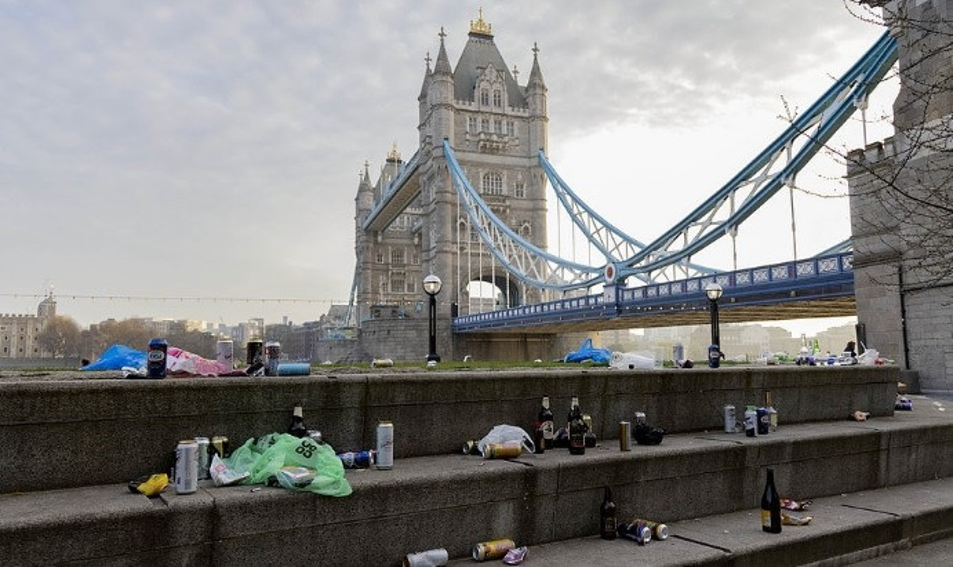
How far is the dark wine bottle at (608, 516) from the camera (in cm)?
470.7
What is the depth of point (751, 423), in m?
6.055
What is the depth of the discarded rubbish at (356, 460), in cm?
437.5
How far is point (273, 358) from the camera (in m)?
4.734
